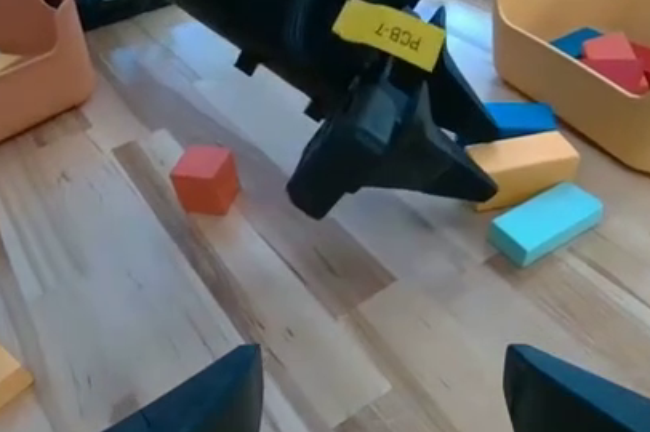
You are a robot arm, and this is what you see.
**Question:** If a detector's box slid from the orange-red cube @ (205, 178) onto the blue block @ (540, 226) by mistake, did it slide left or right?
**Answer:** Right.

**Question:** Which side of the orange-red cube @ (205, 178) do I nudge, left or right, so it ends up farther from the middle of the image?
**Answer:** Right.

